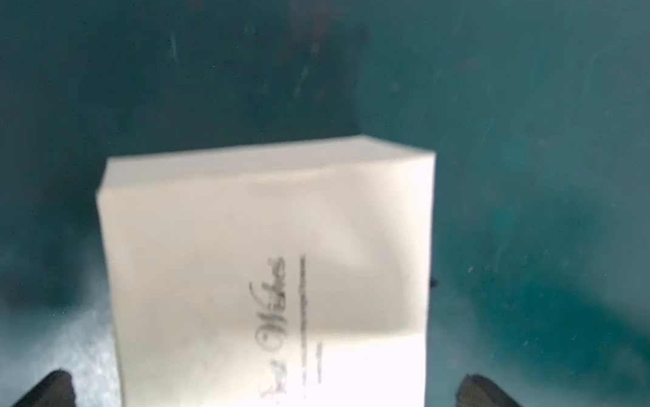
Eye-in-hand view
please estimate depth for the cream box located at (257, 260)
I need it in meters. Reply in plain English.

The distance from the camera to the cream box located at (257, 260) is 0.084 m.

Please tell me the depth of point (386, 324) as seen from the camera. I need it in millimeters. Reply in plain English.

The distance between the lens and point (386, 324) is 100 mm.

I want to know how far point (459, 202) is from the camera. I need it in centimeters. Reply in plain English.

Point (459, 202) is at a depth of 15.9 cm.

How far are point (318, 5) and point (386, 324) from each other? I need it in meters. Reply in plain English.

Straight-line distance, point (318, 5) to point (386, 324): 0.085 m.

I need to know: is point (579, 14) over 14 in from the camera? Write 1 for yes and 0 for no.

0

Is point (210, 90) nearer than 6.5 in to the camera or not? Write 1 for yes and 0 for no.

1

